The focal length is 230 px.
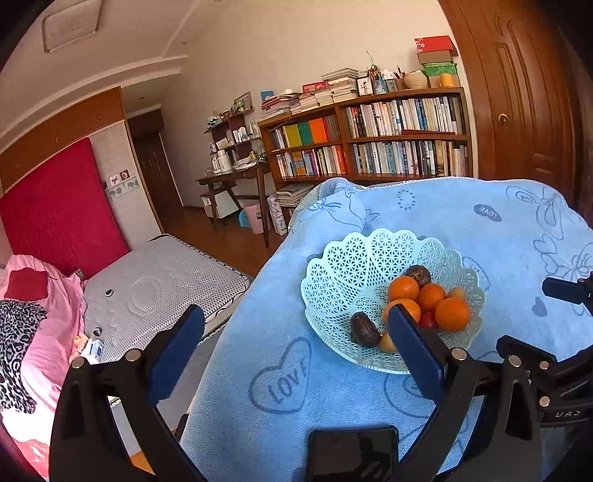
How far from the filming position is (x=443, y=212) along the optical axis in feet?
1.372

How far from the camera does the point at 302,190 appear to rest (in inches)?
76.70

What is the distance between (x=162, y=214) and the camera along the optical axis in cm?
471.0

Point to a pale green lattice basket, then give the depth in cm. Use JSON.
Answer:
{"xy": [356, 260], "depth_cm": 31.2}

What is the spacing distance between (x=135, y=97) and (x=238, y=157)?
282.4cm

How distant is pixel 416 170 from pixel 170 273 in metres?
1.656

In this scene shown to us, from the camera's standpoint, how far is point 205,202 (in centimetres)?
313.9

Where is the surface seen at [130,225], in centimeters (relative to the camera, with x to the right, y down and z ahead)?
(-242.5, -26.4, 274.4)

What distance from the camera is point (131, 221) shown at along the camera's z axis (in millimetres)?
2757

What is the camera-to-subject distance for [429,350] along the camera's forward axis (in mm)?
69

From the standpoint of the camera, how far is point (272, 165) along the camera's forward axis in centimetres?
199.1

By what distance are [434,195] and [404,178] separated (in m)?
0.886

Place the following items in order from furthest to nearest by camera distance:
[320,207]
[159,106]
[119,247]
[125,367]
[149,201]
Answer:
[159,106]
[149,201]
[119,247]
[320,207]
[125,367]

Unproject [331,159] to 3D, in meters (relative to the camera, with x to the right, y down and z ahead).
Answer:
(0.280, -0.620, 1.612)

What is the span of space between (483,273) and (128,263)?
7.407ft

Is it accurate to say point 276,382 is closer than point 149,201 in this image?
Yes

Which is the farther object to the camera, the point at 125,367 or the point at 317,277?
the point at 317,277

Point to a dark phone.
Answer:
(352,452)

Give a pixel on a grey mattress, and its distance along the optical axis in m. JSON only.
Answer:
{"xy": [159, 282], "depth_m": 1.201}

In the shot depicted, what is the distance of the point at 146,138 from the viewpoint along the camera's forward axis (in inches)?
163.85
